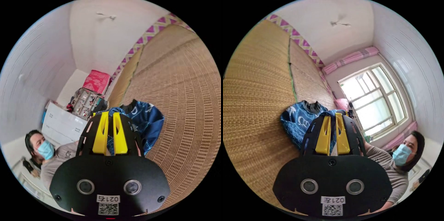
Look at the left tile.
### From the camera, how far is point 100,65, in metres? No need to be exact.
2.56 metres.

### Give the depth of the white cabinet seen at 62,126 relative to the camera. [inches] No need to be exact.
101 inches.

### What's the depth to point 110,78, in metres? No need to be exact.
3.21 metres.

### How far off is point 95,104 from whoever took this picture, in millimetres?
3492 millimetres.

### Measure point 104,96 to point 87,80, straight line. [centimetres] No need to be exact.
122 centimetres.

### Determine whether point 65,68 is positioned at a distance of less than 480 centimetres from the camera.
Yes.

